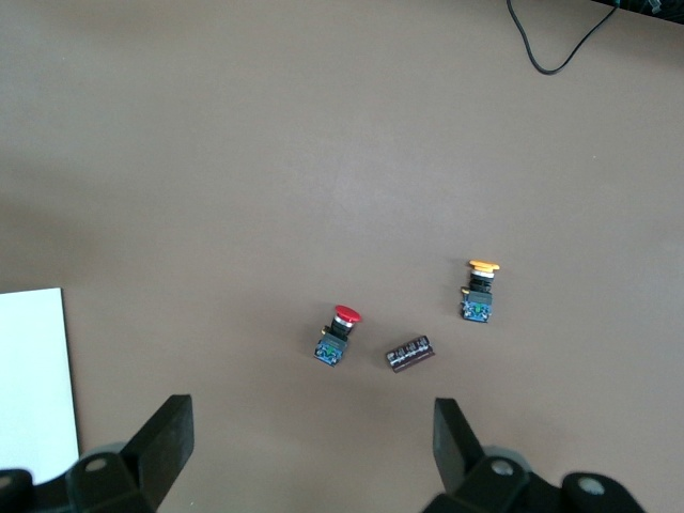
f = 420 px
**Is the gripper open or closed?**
The gripper is open.

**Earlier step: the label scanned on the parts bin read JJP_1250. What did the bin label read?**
The bin label read JJP_1250.

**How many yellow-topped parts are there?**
There is one yellow-topped part.

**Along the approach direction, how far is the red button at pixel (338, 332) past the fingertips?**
0.398 meters.

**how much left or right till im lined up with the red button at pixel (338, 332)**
Right 0.006 meters.

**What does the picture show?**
Two push-button switches, one red and one yellow, and a small dark component lie on a grey-beige surface, with black gripper fingers at the bottom, a white panel at the left and a dark cable at the top.

